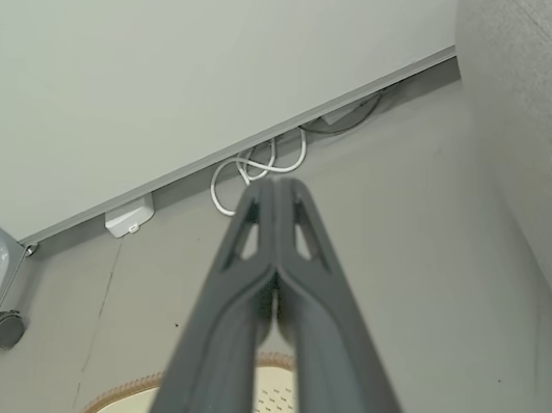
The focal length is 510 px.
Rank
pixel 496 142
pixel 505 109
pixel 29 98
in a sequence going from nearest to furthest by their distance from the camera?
pixel 505 109 → pixel 496 142 → pixel 29 98

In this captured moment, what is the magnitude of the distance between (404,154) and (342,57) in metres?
0.18

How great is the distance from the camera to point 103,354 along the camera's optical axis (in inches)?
31.58

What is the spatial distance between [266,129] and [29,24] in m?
0.39

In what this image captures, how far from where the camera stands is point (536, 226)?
0.36m

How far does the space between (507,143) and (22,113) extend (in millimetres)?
736

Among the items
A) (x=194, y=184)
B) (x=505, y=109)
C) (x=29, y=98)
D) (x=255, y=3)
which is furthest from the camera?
(x=194, y=184)

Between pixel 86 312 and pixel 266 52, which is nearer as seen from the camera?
pixel 266 52

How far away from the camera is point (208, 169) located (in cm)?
100.7

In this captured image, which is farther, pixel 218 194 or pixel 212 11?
pixel 218 194

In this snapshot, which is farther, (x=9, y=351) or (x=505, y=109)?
(x=9, y=351)

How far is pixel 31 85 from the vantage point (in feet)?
2.54

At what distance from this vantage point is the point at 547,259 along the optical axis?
1.203ft

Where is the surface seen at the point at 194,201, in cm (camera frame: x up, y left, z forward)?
(0.9, 15.4, 95.5)

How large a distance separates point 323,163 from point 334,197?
8.8 centimetres

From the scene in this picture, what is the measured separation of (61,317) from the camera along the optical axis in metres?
0.91

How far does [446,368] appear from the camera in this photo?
543 millimetres

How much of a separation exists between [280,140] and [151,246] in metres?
0.31

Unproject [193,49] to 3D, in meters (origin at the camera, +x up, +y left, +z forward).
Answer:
(0.238, 0.125, 0.748)

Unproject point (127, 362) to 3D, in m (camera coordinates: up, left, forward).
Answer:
(-0.231, 0.221, 0.767)

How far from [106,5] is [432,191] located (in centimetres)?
52.9

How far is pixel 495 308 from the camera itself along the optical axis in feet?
1.83

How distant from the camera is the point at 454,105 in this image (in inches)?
31.39
